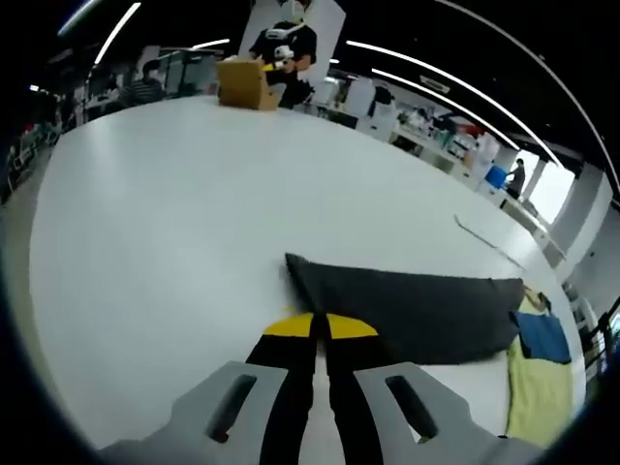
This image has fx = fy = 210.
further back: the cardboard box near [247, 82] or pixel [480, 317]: cardboard box near [247, 82]
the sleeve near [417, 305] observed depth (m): 0.182
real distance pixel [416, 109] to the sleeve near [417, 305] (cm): 642.8
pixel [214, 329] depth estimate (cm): 12.0
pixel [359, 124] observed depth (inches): 80.4
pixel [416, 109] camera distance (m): 4.796
